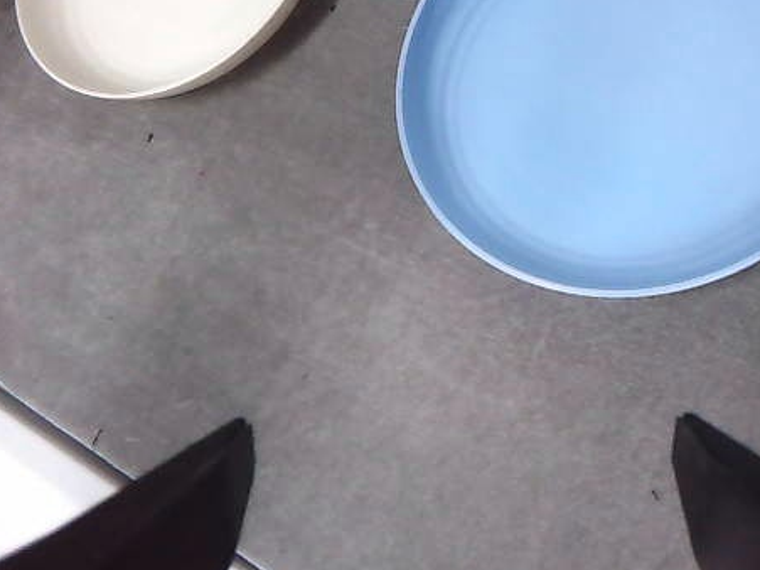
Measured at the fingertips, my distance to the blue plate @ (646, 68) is 252 mm.
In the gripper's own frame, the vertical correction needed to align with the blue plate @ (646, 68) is 29 mm up.
